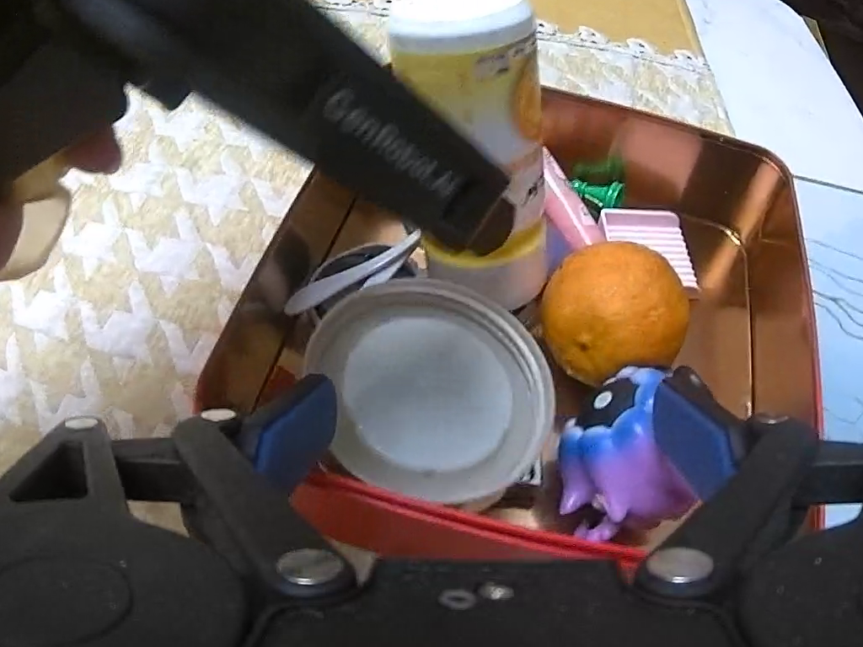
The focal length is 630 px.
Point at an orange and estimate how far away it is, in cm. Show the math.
Pixel: (616, 305)
Endpoints: (543, 328), (684, 291)
Size in pixels = sqrt((684 - 543)**2 + (328 - 291)**2) = 146 px
Real size ~ 5.0 cm
Distance = focal length * real size / size in pixels = 630 * 5.0 / 146 = 21.6 cm
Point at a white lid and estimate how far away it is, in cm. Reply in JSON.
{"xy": [442, 385], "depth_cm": 18.4}
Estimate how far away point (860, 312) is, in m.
0.288
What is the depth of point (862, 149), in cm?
38.5
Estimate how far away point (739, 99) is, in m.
0.394
